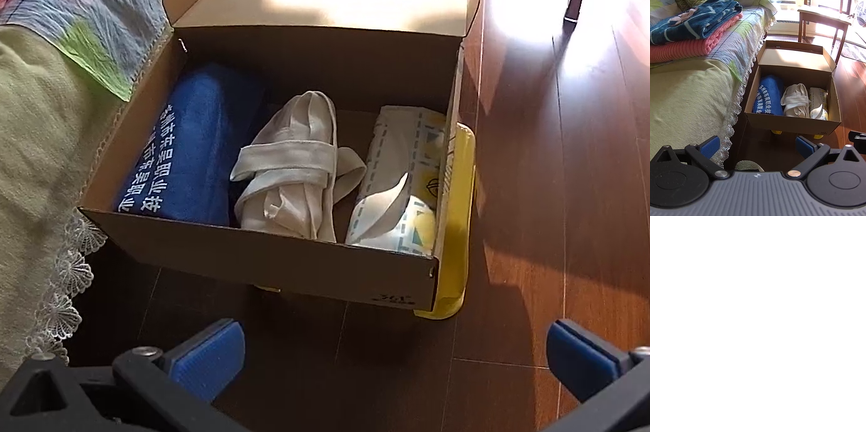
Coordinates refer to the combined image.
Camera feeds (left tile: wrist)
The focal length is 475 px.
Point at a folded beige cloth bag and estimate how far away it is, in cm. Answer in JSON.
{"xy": [294, 172], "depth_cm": 39.8}
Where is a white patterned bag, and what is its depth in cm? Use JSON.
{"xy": [399, 184], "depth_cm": 43.4}
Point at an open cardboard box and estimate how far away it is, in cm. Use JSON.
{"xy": [280, 260], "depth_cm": 36.3}
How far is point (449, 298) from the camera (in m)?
0.561
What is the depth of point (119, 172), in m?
0.381
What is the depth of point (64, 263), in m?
0.408
